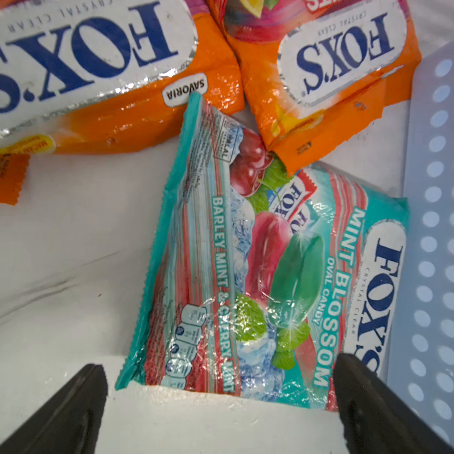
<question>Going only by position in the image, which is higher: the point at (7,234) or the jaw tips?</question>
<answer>the point at (7,234)</answer>
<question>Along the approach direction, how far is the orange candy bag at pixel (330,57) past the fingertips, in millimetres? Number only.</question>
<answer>92</answer>
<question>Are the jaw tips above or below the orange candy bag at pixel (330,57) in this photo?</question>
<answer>below</answer>
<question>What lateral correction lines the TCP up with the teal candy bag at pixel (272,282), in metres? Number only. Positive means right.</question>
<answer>+0.038</answer>
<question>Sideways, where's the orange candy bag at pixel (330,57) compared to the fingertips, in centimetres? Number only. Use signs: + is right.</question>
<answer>+6.5</answer>
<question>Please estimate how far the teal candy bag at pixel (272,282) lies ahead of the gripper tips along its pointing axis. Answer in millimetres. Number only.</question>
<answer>51</answer>
